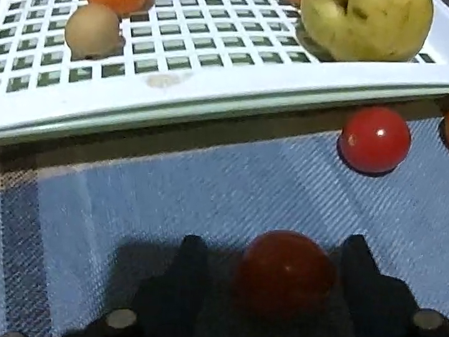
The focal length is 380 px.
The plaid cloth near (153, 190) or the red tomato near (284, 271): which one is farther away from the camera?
the plaid cloth
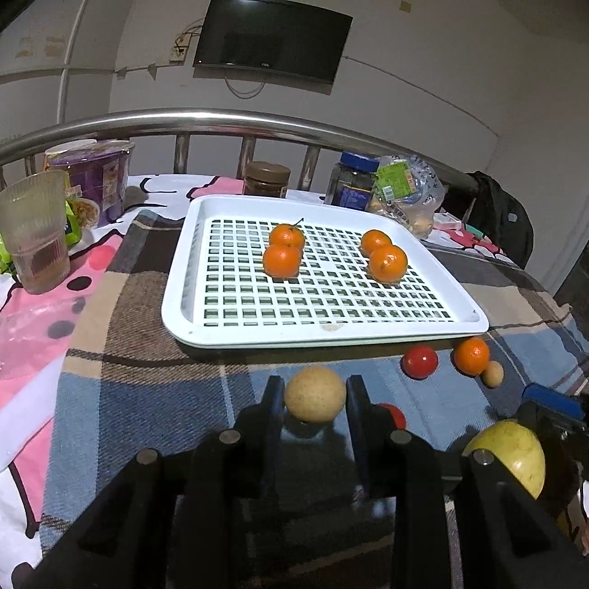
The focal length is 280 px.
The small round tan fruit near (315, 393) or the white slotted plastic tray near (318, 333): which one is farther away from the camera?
the white slotted plastic tray
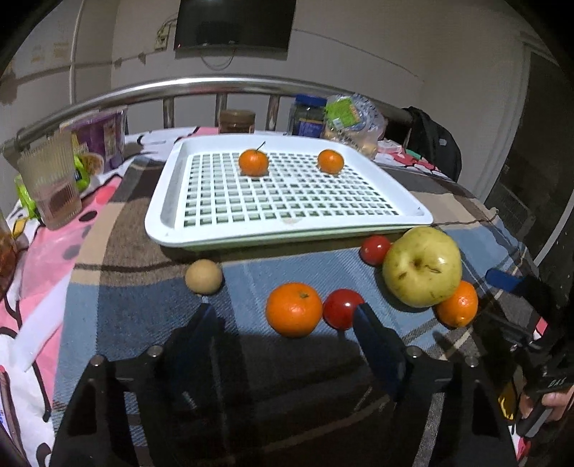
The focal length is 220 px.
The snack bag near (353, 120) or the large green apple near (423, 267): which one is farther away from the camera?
the snack bag
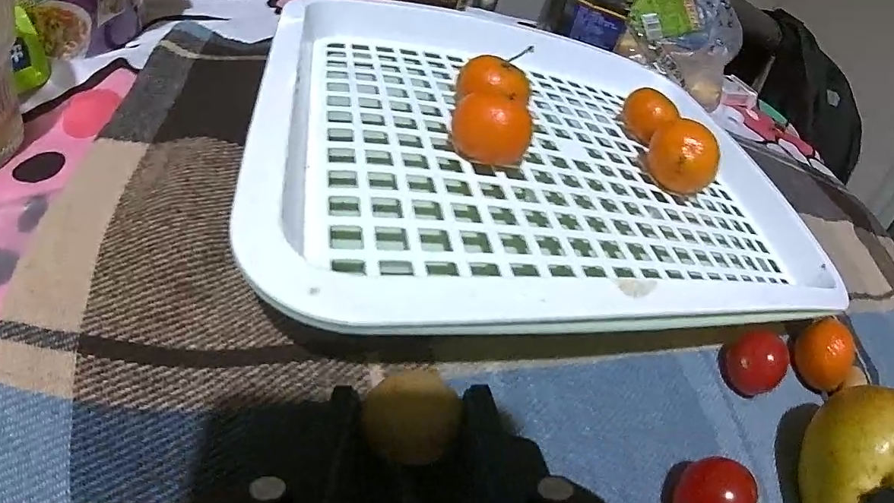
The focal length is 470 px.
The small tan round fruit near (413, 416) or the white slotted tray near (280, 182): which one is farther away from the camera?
the white slotted tray
